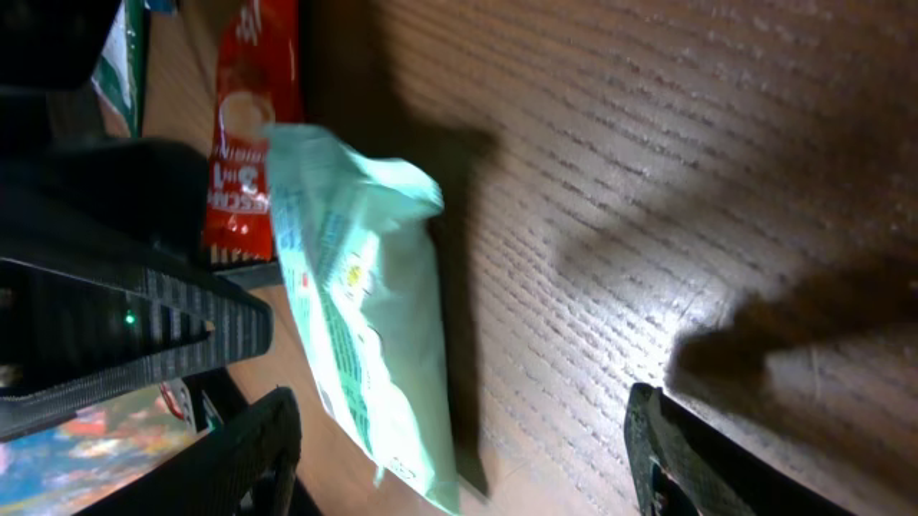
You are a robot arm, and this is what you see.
[request] If you push the red wrapper toward the centre of the photo, on which side of it are you, left or right?
[reply] left
[request] If a right-to-left scan line sweeps across the photo, does it pass the gripper after or before the red wrapper?
[reply] before
[request] Trimming the image upward from its lower edge, which of the red wrapper or the mint packet at (355,202) is the first to be trimmed off?
[reply] the mint packet
